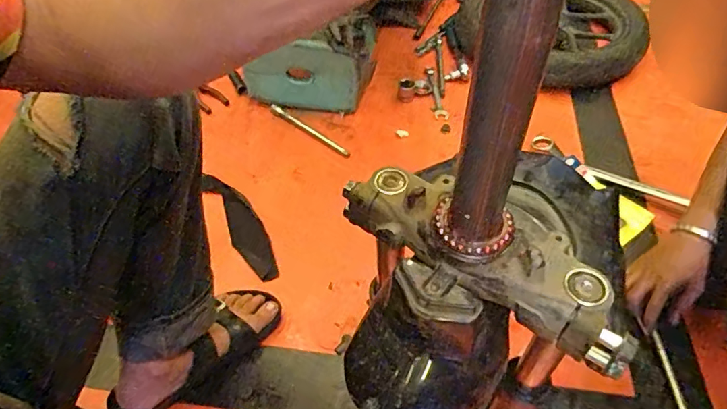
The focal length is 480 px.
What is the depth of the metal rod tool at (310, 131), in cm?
110.8
